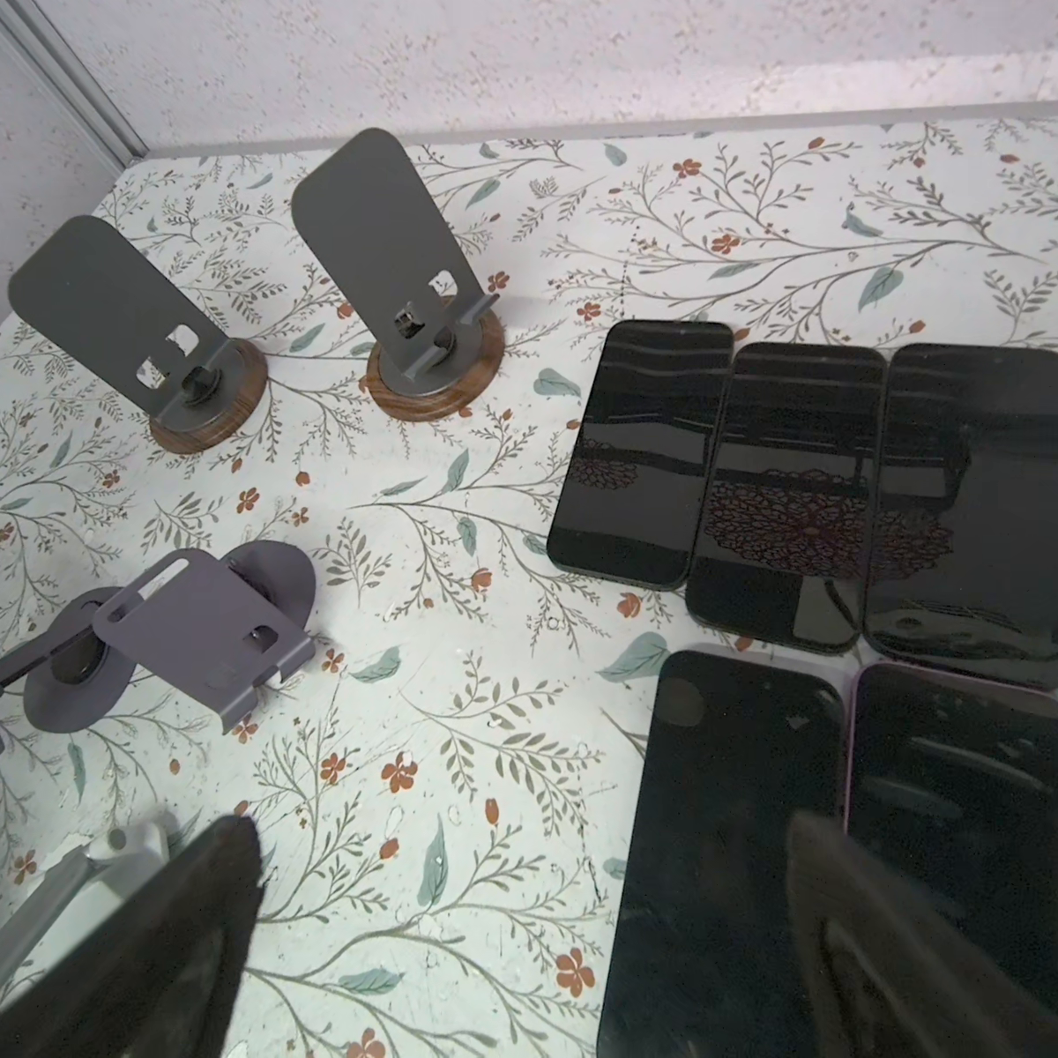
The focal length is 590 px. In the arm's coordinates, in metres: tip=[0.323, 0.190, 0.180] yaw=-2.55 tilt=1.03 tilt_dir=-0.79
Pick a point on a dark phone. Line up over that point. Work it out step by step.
Dark phone: at (963, 751)
Where the gripper would land: (643, 869)
Offset right in the image ≈ 0.119 m
Offset up in the image ≈ 0.033 m
Image right, in the arm's axes = (cos(yaw), sin(yaw)) = (cos(-2.55), sin(-2.55)) = (-0.830, -0.558)
Image up, in the arm's axes = (-sin(yaw), cos(yaw)) = (0.558, -0.830)
Move = offset right × image right + offset up × image up = 0.119 × (-0.830, -0.558) + 0.033 × (0.558, -0.830) = (-0.080, -0.094) m
Goal = tip + move = (0.323, 0.190) + (-0.080, -0.094) = (0.243, 0.096) m
Distance to move = √((-0.080)² + (-0.094)²) = 0.123 m
Lined up to begin with (within 0.02 m)? 0.123 ≥ 0.02, so no
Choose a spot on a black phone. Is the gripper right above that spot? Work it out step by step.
Black phone: at (974, 519)
Where the gripper would land: (643, 869)
Offset right in the image ≈ 0.151 m
Offset up in the image ≈ 0.118 m
Image right, in the arm's axes = (cos(yaw), sin(yaw)) = (cos(-2.55), sin(-2.55)) = (-0.830, -0.558)
Image up, in the arm's axes = (-sin(yaw), cos(yaw)) = (0.558, -0.830)
Move = offset right × image right + offset up × image up = 0.151 × (-0.830, -0.558) + 0.118 × (0.558, -0.830) = (-0.059, -0.182) m
Goal = tip + move = (0.323, 0.190) + (-0.059, -0.182) = (0.264, 0.008) m
Distance to move = √((-0.059)² + (-0.182)²) = 0.191 m
Lined up (within 0.02 m)? 0.191 ≥ 0.02, so no
